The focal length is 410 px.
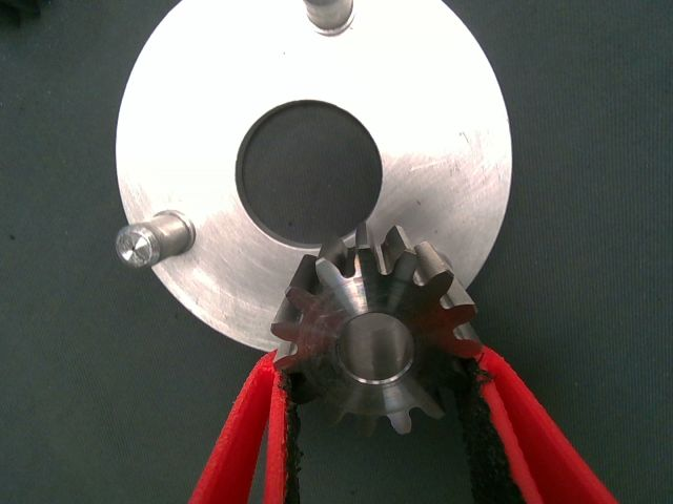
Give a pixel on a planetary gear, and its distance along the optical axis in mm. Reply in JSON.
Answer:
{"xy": [375, 342], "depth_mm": 80}

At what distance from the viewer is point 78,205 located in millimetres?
150

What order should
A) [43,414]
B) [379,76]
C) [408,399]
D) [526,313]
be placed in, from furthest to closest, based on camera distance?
[43,414] → [526,313] → [379,76] → [408,399]

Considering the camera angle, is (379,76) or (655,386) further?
(655,386)

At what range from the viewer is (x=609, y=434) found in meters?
0.16

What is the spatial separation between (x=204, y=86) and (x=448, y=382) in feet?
0.38

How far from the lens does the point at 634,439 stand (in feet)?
0.51

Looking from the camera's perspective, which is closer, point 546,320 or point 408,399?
point 408,399

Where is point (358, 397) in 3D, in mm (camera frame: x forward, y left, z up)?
(82, -4, -28)

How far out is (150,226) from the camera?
0.12 metres

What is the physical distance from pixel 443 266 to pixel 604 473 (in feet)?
0.48

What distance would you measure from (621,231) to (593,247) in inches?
0.42

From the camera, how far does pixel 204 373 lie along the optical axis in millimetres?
162

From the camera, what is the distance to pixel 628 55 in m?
0.13

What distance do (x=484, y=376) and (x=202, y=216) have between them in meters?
0.11

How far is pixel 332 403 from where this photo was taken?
3.24 inches

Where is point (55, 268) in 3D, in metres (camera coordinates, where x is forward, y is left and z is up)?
(0.157, 0.111, -0.003)

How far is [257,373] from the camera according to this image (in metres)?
0.09
